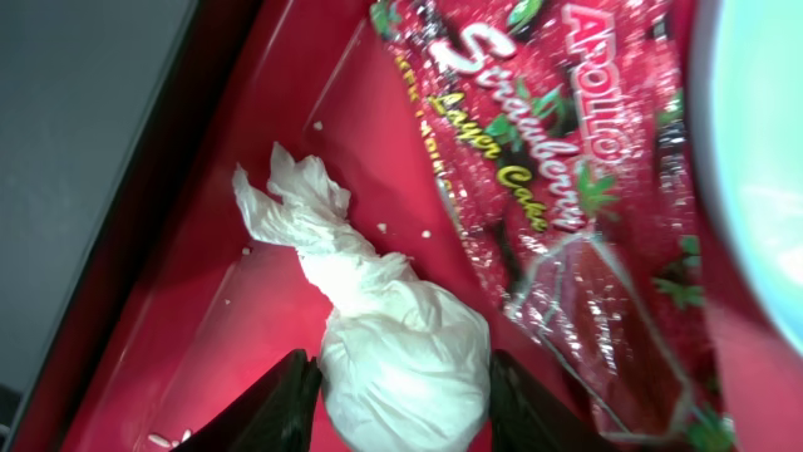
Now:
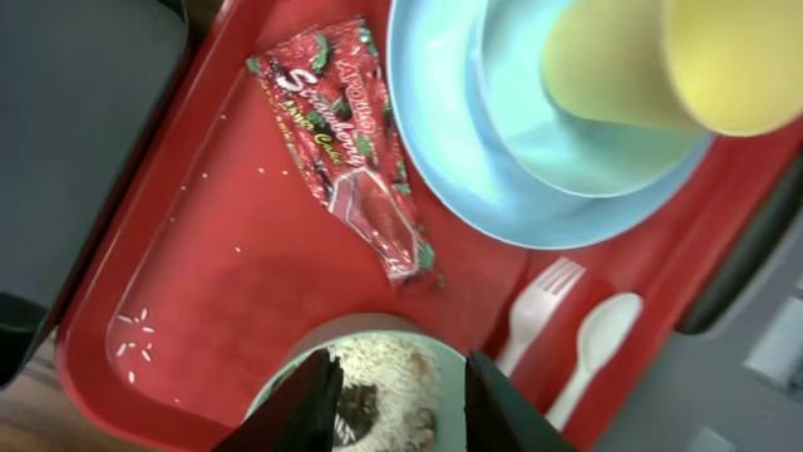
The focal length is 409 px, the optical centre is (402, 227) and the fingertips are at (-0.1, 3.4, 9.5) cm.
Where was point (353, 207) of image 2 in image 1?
[558, 313]
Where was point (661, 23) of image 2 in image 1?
out of view
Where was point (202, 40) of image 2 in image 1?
out of view
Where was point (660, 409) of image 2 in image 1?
out of view
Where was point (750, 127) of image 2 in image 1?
out of view
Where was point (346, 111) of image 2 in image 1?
[567, 116]
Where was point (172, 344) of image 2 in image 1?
out of view
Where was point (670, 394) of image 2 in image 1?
out of view
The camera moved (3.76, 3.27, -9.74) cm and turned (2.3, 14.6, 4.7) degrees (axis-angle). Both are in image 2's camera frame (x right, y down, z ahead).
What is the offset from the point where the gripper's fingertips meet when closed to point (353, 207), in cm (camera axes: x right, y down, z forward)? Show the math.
Match in image 1: (558, 313)
Lens distortion: small
Without the rotation = (558, 313) rotated by (-2.3, -14.6, -4.7) degrees = (455, 316)
Parallax in y = 316 - 207 = 109 px
Pixels from centre = 316 - 227 = 89 px
Depth = (focal length · move down - pixels from centre · move ahead) / parallax = (409 · 3.27 - 89 · (-9.74)) / 109 = (1337.43 - (-866.86)) / 109 = 2204.29 / 109 = 20.2 cm
Right of the camera = (x - centre x) · depth / focal length = (353 - 402) · 20.2 / 409 = -2.4 cm
Down from the camera = (y - centre y) · depth / focal length = (207 - 227) · 20.2 / 409 = -1.0 cm
Offset = (right, down, depth) - fingertips = (-2.4, -1.0, 20.2) - (-0.1, 3.4, 9.5) = (-2.3, -4.4, 10.7) cm
Between the fingers? no
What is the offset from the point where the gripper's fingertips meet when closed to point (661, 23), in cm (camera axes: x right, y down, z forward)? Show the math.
Match in image 1: out of view, so can't triangulate
Depth by eye ≈ 12.3 cm
Right of the camera = (x - centre x) · depth / focal length = (661 - 402) · 12.3 / 409 = 7.8 cm
Down from the camera = (y - centre y) · depth / focal length = (23 - 227) · 12.3 / 409 = -6.1 cm
Offset = (right, down, depth) - fingertips = (7.8, -6.1, 12.3) - (-0.1, 3.4, 9.5) = (7.9, -9.5, 2.8) cm
Between the fingers? no
